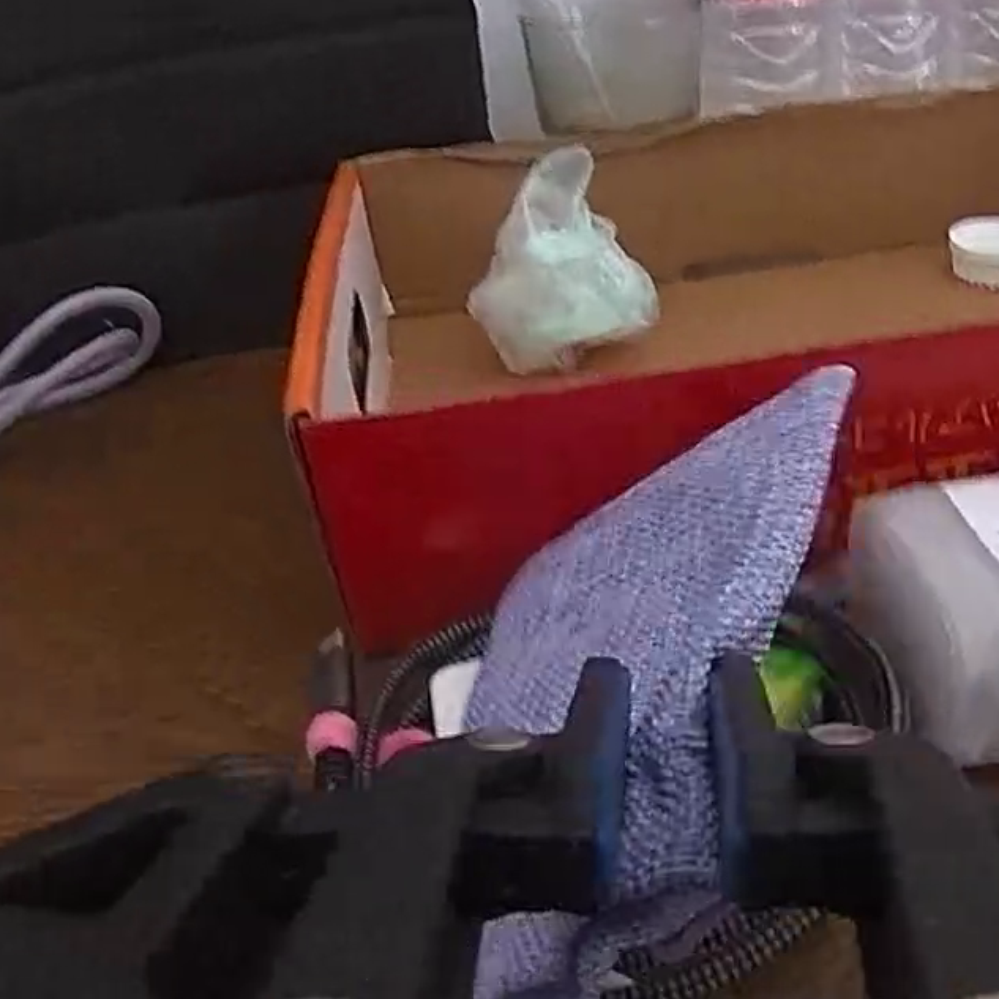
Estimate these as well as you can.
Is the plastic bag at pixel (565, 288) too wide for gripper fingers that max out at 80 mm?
no
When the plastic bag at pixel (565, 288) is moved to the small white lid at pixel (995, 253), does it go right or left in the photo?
right
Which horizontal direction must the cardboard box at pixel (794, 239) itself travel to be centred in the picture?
left
